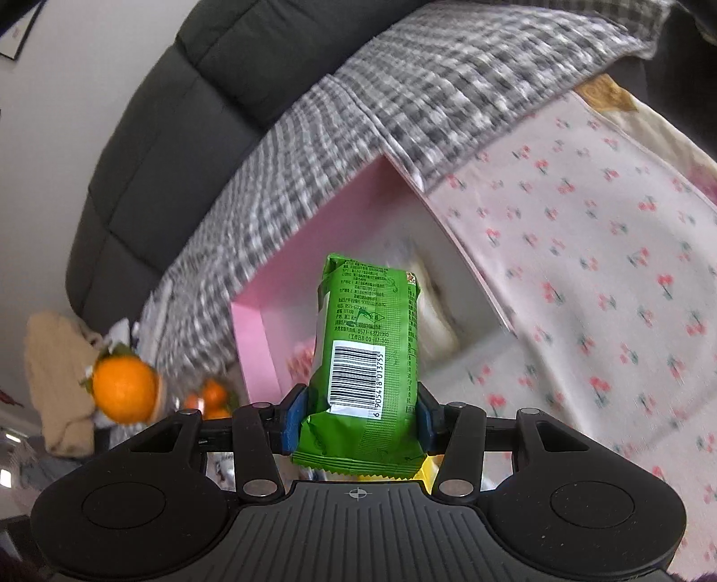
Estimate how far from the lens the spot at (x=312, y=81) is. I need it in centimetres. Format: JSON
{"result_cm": 61.0}
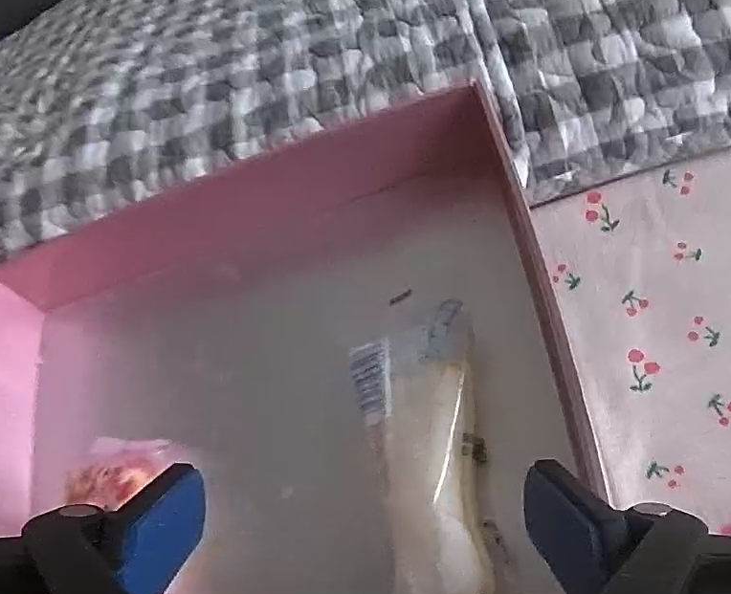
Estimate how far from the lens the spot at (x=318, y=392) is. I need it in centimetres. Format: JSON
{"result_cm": 27.3}
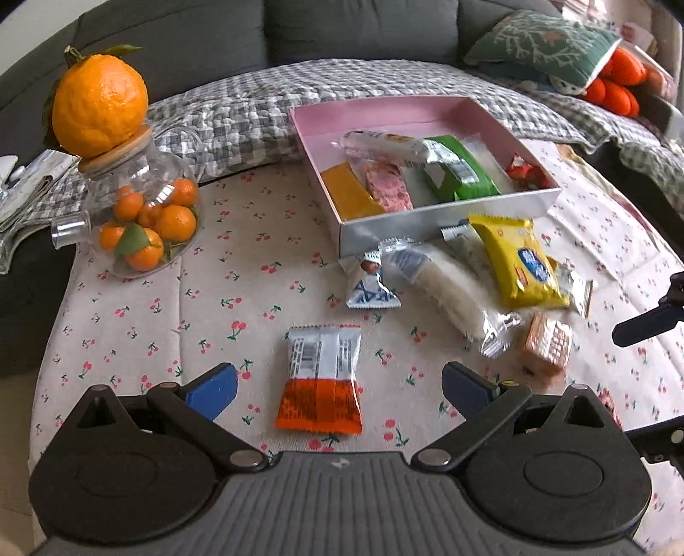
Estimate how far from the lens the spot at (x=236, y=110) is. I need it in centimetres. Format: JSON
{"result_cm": 36.5}
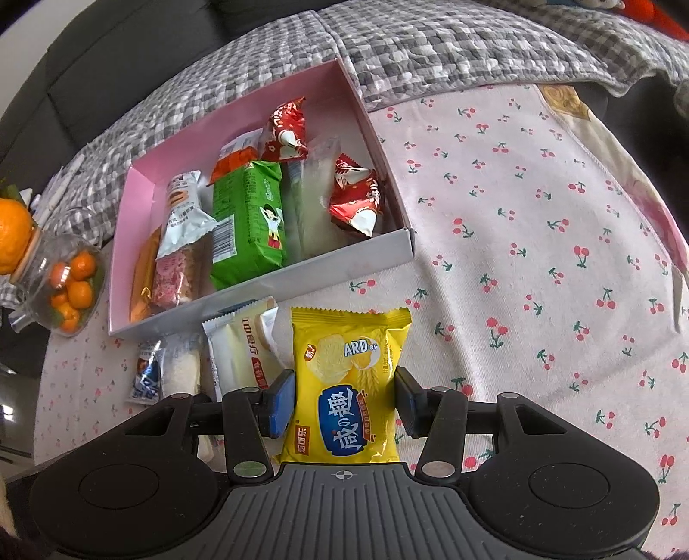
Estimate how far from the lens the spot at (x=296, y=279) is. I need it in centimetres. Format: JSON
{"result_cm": 20.2}
